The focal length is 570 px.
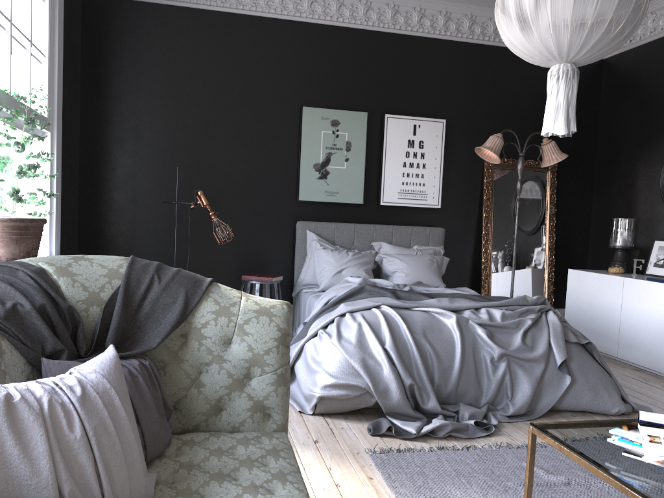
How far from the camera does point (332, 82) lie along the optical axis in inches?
258

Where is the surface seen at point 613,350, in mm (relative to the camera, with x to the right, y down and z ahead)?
(2953, 943, 6026)

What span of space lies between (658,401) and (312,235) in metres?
3.64

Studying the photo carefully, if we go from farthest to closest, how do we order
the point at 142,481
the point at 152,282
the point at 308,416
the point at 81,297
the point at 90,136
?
the point at 90,136
the point at 308,416
the point at 152,282
the point at 81,297
the point at 142,481

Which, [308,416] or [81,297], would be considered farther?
[308,416]

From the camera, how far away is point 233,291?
261 centimetres

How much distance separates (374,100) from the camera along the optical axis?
6.68m

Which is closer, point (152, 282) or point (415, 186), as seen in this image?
point (152, 282)

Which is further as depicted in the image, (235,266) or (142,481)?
(235,266)

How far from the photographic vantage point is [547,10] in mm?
2875

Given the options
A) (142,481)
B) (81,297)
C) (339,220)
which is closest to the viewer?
(142,481)

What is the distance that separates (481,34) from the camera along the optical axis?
22.5ft

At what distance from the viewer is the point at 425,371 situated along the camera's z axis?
3894mm

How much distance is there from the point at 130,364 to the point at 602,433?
179cm

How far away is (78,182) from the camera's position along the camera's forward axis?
19.8 feet

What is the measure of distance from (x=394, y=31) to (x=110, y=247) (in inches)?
158

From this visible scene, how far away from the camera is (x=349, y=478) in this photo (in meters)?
2.98

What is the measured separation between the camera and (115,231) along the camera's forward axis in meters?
6.17

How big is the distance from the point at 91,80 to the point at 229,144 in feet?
5.05

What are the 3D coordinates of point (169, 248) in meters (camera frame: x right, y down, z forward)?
(-1.78, -0.14, 6.31)

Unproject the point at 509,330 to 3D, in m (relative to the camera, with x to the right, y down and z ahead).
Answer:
(1.33, 0.52, 4.31)

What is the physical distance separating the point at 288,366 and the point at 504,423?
2.07 meters

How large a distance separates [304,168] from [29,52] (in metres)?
3.13
